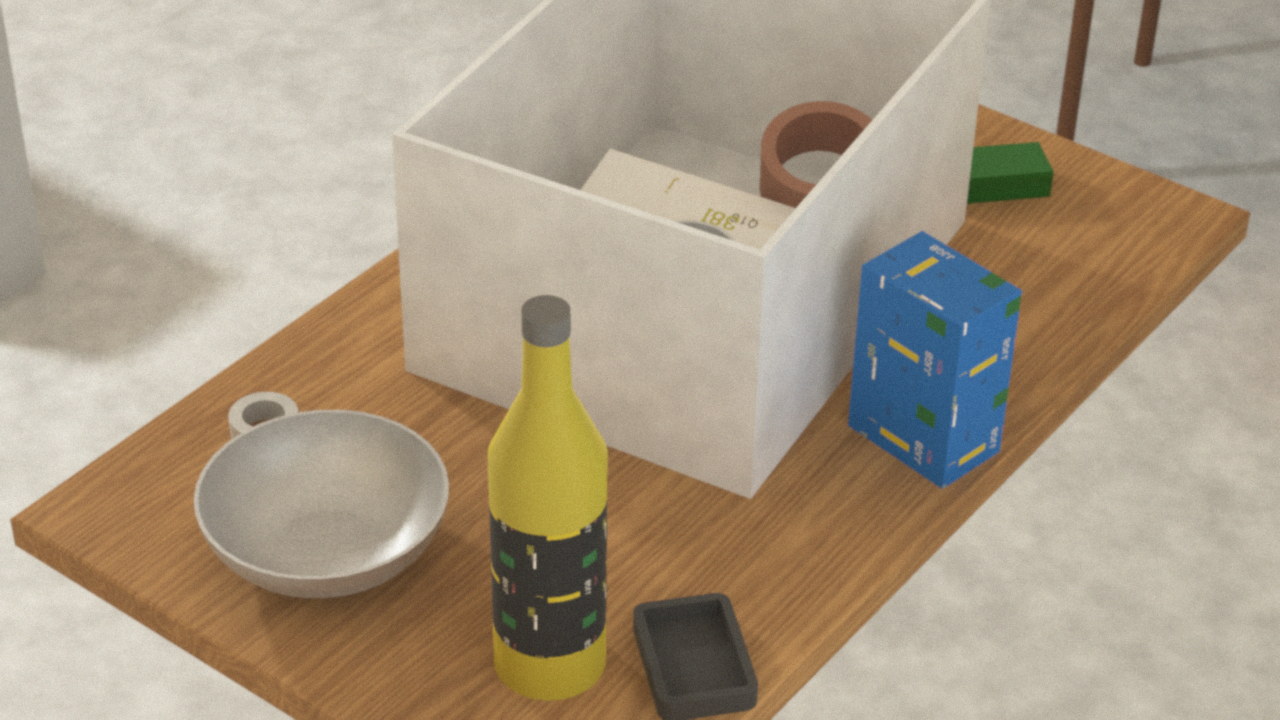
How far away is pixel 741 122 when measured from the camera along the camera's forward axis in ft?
7.112

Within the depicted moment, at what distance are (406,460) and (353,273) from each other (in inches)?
70.47

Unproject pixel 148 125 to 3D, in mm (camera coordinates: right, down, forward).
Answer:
(-756, -361, 3869)

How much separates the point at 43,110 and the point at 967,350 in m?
2.444

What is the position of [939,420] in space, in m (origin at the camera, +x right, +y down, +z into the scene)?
(0.217, 0.044, 1.821)

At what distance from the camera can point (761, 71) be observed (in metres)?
2.126

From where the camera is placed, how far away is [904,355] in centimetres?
181.9

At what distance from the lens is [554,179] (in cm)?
206.9

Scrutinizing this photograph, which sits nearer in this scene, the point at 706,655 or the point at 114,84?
the point at 706,655

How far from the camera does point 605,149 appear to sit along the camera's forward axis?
7.025 ft

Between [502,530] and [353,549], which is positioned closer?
[502,530]

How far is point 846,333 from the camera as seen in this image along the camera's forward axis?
1923 mm

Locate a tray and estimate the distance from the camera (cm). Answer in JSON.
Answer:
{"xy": [694, 657], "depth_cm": 171.2}

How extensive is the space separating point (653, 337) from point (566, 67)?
32.0 centimetres

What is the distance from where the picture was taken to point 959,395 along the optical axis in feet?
5.912

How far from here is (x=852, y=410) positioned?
189.5 centimetres

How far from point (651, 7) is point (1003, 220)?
0.348 metres

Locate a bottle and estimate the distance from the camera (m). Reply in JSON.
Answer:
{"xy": [548, 522], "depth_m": 1.582}

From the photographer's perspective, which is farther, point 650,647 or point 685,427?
point 685,427
